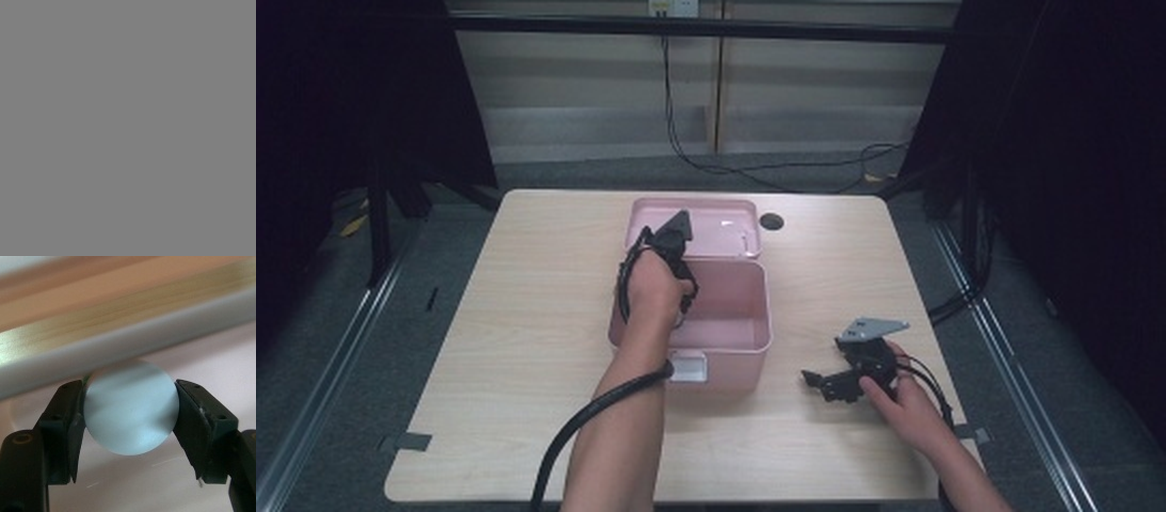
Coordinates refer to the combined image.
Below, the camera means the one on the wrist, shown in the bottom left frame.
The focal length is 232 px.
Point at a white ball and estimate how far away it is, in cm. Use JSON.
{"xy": [131, 411], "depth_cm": 9.2}
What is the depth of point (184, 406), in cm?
9.0
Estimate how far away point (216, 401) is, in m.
0.084
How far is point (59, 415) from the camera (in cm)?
7.6
